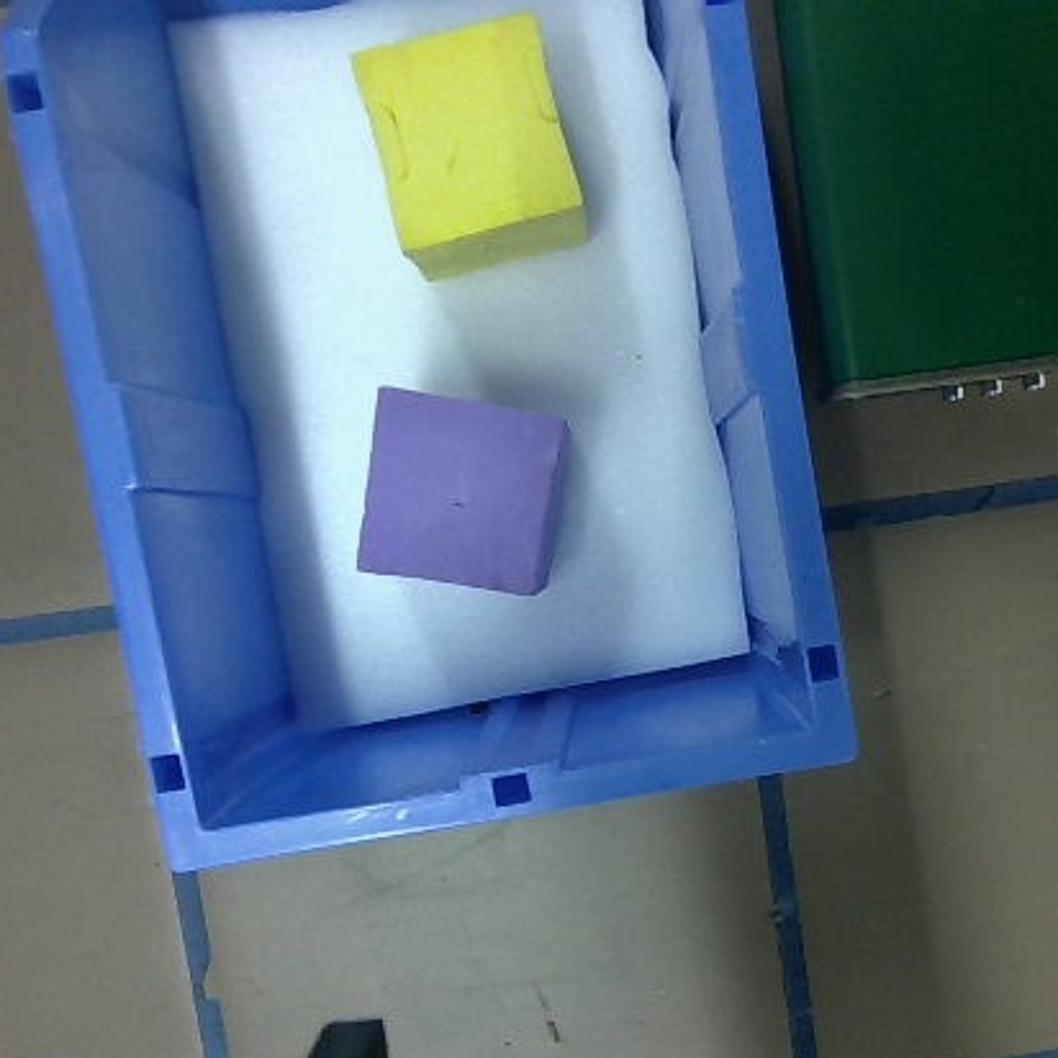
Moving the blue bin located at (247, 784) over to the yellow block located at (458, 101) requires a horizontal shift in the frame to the right.
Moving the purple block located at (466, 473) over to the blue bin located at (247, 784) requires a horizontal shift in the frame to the left.
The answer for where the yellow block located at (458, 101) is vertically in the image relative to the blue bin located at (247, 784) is up.
